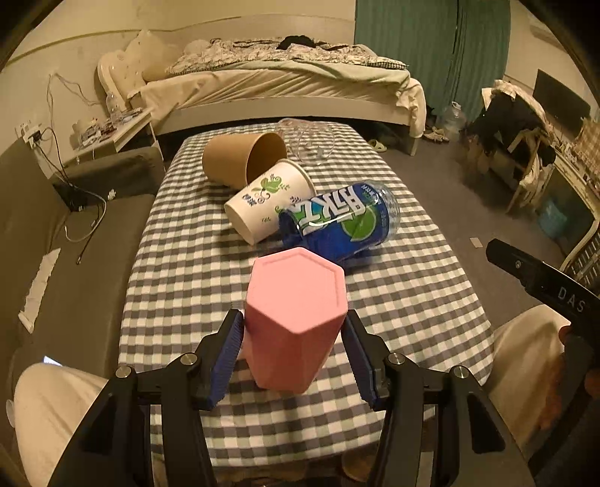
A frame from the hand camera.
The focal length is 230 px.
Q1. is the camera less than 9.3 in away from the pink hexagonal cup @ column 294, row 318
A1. yes

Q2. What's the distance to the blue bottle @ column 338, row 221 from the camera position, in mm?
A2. approx. 185 mm

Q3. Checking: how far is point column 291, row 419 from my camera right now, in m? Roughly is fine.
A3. approx. 0.14 m

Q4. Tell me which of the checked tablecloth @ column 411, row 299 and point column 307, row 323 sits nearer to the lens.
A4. point column 307, row 323

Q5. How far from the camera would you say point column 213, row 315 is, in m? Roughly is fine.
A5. approx. 0.20 m

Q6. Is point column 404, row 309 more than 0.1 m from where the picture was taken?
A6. yes

